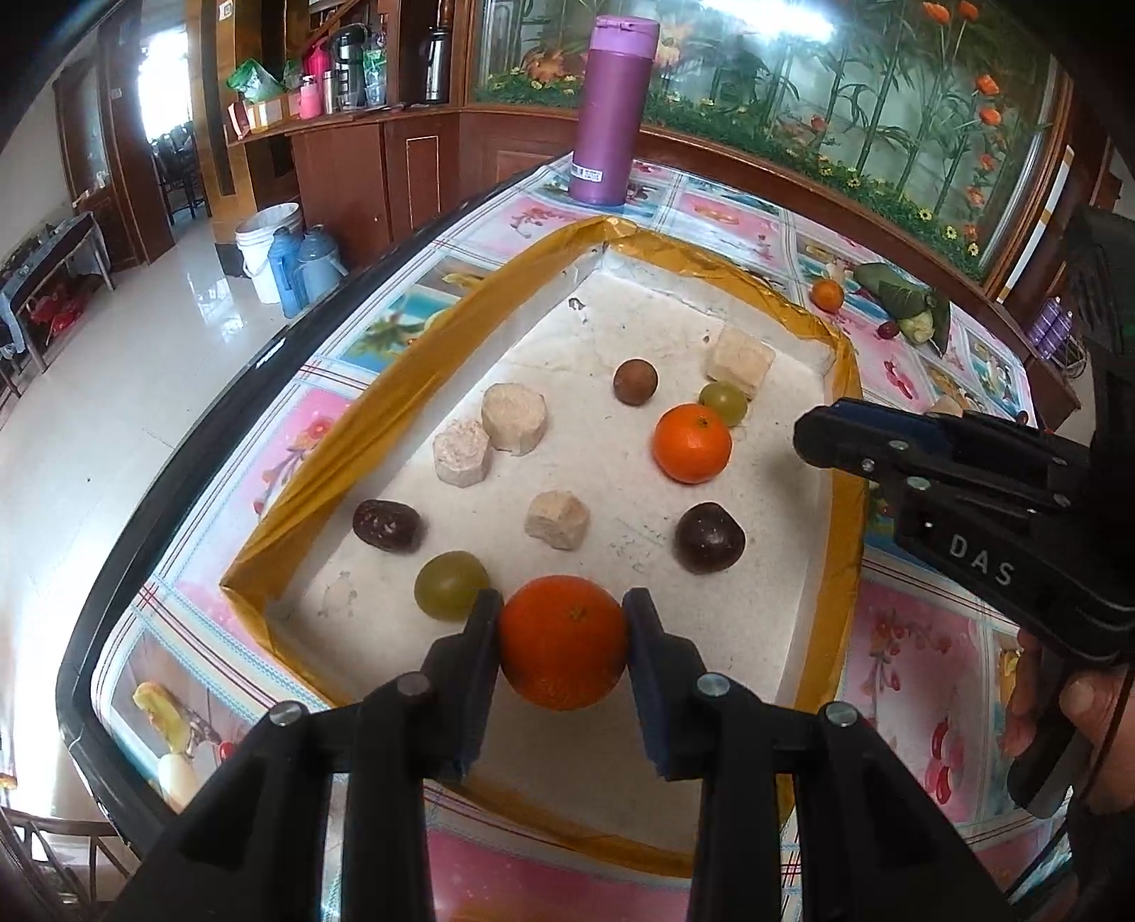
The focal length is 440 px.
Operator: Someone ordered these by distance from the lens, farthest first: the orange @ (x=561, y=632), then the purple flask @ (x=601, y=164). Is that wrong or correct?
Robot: wrong
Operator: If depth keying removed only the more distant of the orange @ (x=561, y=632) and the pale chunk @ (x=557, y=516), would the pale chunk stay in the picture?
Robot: no
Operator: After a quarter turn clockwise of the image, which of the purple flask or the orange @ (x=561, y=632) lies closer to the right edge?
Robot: the purple flask
